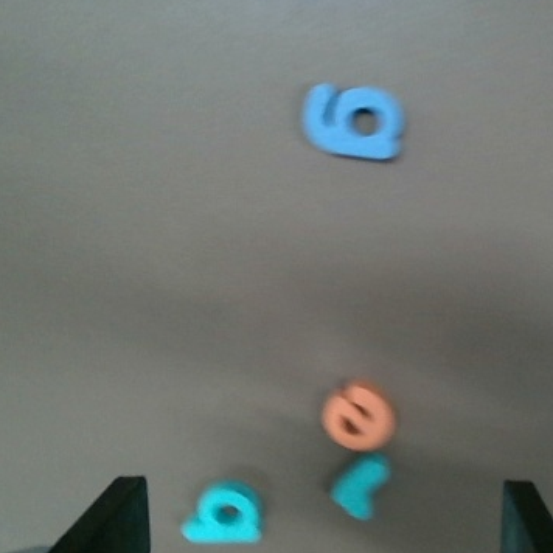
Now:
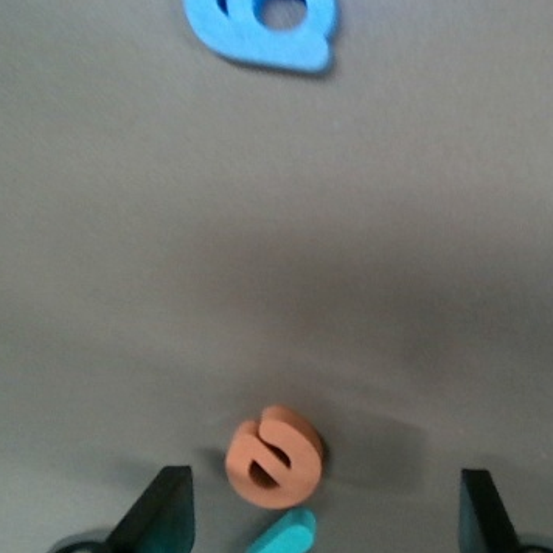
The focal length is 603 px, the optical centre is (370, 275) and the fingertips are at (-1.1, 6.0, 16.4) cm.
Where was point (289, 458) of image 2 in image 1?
[369, 415]
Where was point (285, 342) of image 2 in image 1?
[364, 335]
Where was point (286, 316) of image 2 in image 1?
[366, 316]
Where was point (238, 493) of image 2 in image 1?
[332, 437]
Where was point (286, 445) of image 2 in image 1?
[367, 406]
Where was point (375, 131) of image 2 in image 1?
[426, 195]
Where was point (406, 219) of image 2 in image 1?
[447, 252]
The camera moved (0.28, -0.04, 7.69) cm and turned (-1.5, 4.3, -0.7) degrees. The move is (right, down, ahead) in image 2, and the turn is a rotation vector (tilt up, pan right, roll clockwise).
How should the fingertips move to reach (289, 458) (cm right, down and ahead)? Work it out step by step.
In image 1: (369, 415)
Lens distortion: small
Corrected for the turn = (369, 415) rotated by (1.5, -4.3, 0.7) degrees = (322, 399)
Parallax in y = 399 - 458 = -59 px
Pixels from centre = 399 - 275 = 124 px
Depth = (focal length · move down - pixels from centre · move ahead) / parallax = (603 · (-0.04) - 124 · 7.69) / (-59) = (-24.12 - 953.56) / (-59) = -977.68 / (-59) = 16.6 cm
Right of the camera = (x - centre x) · depth / focal length = (289 - 370) · 16.6 / 603 = -2.2 cm
Down from the camera = (y - centre y) · depth / focal length = (458 - 275) · 16.6 / 603 = 5.0 cm
Offset = (right, down, depth) - fingertips = (-2.2, 5.0, 16.6) - (-1.1, 6.0, 16.4) = (-1.1, -1.0, 0.2) cm
Would the fingertips close on that exact spot? yes
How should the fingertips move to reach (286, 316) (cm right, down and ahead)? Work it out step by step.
In image 1: (366, 316)
Lens distortion: small
Corrected for the turn = (366, 316) rotated by (1.5, -4.3, 0.7) degrees = (320, 300)
Parallax in x = 320 - 286 = 34 px
Pixels from centre = 320 - 370 = -50 px
Depth = (focal length · move right - pixels from centre · move ahead) / parallax = (603 · 0.28 - (-50) · 7.69) / 34 = (168.84 - (-384.5)) / 34 = 553.34 / 34 = 16.3 cm
Right of the camera = (x - centre x) · depth / focal length = (286 - 370) · 16.3 / 603 = -2.3 cm
Down from the camera = (y - centre y) · depth / focal length = (316 - 275) · 16.3 / 603 = 1.1 cm
Offset = (right, down, depth) - fingertips = (-2.3, 1.1, 16.3) - (-1.1, 6.0, 16.4) = (-1.2, -4.9, -0.1) cm
Would the fingertips close on that exact spot? no
